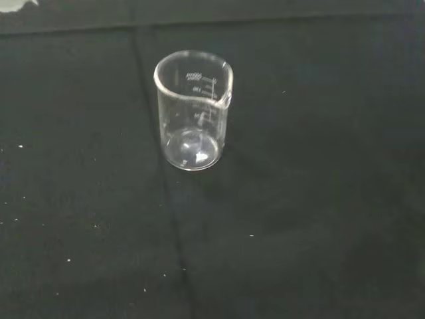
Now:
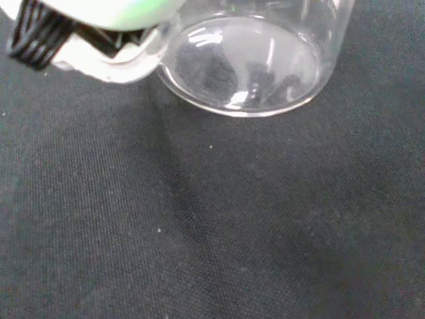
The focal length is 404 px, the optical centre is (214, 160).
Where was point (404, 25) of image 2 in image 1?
[262, 135]
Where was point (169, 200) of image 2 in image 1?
[164, 197]
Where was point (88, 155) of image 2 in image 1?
[140, 182]
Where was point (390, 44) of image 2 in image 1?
[252, 144]
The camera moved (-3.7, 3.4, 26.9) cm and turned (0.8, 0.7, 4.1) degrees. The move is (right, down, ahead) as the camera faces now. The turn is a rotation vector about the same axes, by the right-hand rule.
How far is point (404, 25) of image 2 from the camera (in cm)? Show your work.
In image 1: (262, 135)
Lens distortion: small
Corrected for the turn = (262, 135) rotated by (-0.8, -0.7, -4.1) degrees = (255, 138)
Shift in x = 255 - 404 = -149 px
Pixels from centre = 255 - 214 = 41 px
Depth = (focal length * move right - pixels from centre * move ahead) / shift = (404 * (-3.7) - 41 * 26.9) / (-149) = (-1494.8 - 1102.9) / (-149) = -2597.7 / (-149) = 17.4 cm
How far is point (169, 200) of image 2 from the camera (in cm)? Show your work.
In image 1: (164, 197)
Lens distortion: small
Corrected for the turn = (164, 197) rotated by (-0.8, -0.7, -4.1) degrees = (162, 206)
Shift in x = 162 - 169 = -7 px, too small to triangulate
Depth: about 11.3 cm
